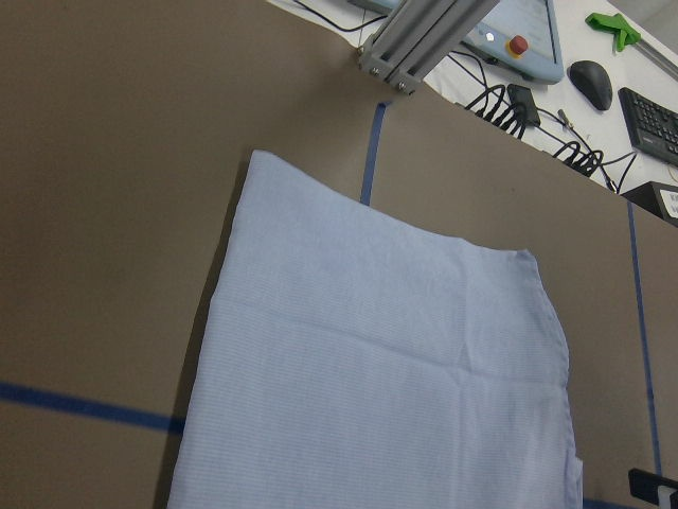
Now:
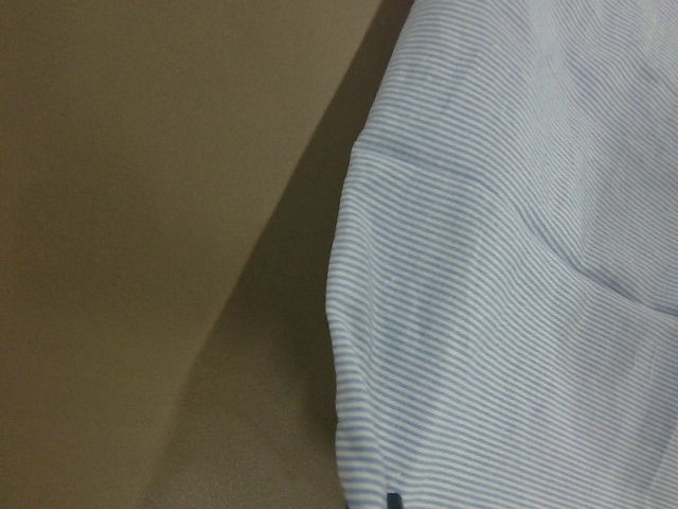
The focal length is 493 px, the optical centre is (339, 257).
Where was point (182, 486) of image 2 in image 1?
out of view
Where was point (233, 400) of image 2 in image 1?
out of view
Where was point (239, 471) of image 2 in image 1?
out of view
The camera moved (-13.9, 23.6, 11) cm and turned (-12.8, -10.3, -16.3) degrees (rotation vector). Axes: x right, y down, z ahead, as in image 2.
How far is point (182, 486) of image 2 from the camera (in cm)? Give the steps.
In image 1: out of view, so can't triangulate
Depth ≈ 17.6 cm
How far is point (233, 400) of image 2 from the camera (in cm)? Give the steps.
In image 1: out of view, so can't triangulate
Depth ≈ 18.2 cm
